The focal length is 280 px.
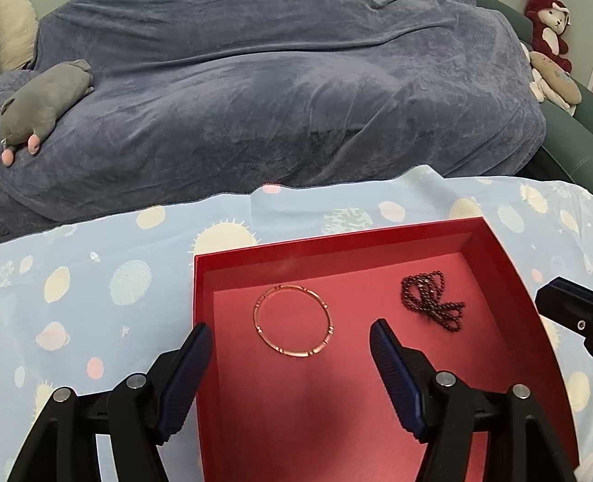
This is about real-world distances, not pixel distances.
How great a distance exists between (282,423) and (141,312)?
14.4 centimetres

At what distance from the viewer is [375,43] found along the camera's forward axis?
2.717ft

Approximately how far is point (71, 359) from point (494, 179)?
54.6 cm

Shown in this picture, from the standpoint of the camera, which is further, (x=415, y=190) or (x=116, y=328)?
(x=415, y=190)

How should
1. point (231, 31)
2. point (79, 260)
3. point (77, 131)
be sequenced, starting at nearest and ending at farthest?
point (79, 260)
point (77, 131)
point (231, 31)

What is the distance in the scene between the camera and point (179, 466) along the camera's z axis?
13.1 cm

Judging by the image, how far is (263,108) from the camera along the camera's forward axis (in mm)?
611

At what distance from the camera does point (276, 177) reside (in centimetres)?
74.4

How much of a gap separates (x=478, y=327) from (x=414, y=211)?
13.9cm

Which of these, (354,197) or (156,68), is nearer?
(354,197)

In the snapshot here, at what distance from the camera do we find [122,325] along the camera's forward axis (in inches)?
7.71

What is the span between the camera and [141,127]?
57.6cm

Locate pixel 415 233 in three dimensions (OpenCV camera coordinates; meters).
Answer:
(0.095, -0.006, 0.211)

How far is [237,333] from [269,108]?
566 millimetres

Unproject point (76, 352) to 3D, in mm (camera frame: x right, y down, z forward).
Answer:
(-191, 96, 174)

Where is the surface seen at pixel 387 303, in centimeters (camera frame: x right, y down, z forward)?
(7.3, 5.0, 21.4)

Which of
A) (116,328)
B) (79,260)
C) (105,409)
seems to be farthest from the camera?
(79,260)

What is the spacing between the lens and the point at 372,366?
0.595ft

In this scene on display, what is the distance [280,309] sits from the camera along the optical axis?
210 millimetres

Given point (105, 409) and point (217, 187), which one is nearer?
point (105, 409)

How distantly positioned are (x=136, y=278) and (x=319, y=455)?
21.0 cm

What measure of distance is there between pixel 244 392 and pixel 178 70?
97.1 centimetres

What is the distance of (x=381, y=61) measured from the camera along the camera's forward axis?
31.77 inches
